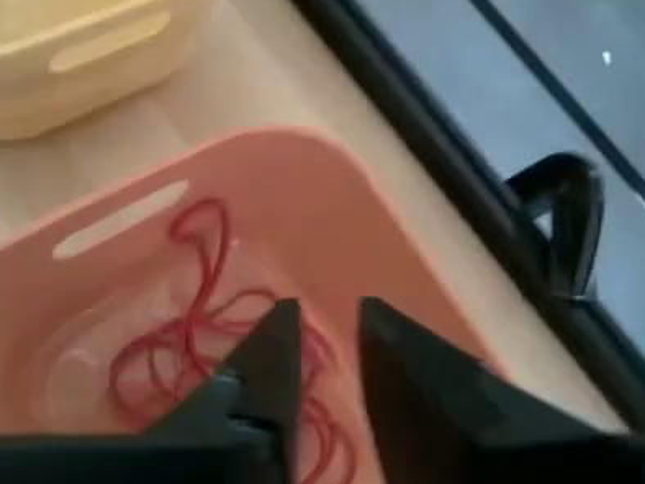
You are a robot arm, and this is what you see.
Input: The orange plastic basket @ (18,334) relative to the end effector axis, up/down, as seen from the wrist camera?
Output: 4.0 cm down
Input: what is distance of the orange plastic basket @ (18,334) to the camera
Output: ~18.2 cm
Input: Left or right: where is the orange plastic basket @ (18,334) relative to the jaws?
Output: left
